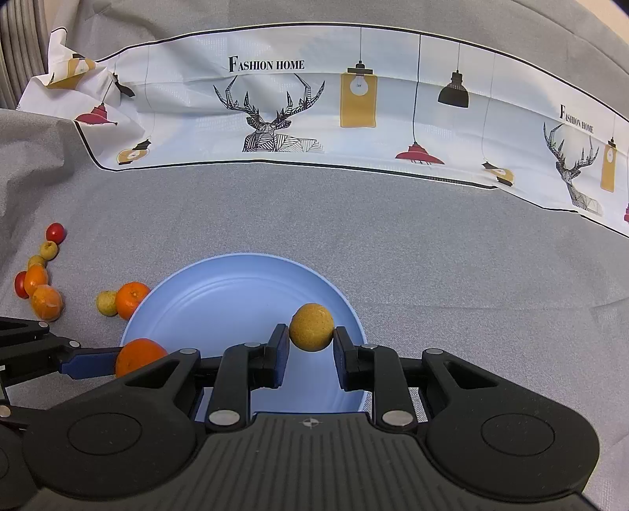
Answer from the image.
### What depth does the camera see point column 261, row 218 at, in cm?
About 32.8 centimetres from the camera.

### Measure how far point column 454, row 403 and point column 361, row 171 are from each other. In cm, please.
Roughly 36.9 centimetres in a straight line.

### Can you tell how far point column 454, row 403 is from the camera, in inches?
Somewhere near 2.4 inches.

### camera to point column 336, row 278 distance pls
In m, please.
It's roughly 0.280 metres from the lens.

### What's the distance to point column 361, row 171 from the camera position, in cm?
I'd estimate 38.9 centimetres.

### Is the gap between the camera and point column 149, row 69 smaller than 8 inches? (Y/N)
N

